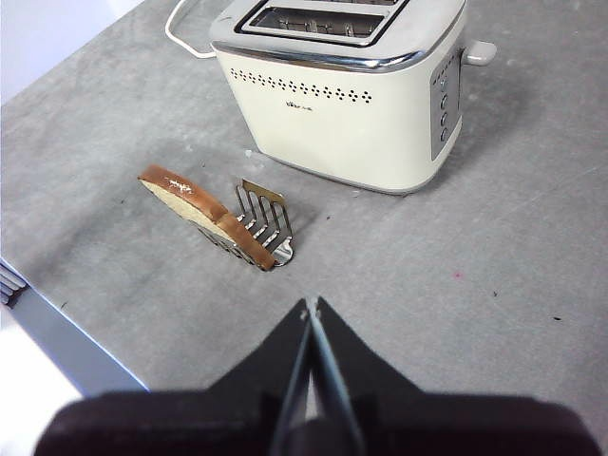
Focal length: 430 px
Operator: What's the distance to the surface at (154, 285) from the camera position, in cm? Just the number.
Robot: 49.3
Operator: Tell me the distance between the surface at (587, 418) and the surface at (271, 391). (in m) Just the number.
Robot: 0.345
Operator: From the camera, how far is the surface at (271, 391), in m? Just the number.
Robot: 0.078
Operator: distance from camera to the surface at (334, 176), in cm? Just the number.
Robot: 50.0
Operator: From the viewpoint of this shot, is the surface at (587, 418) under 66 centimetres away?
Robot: Yes
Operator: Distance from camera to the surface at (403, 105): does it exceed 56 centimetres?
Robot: No
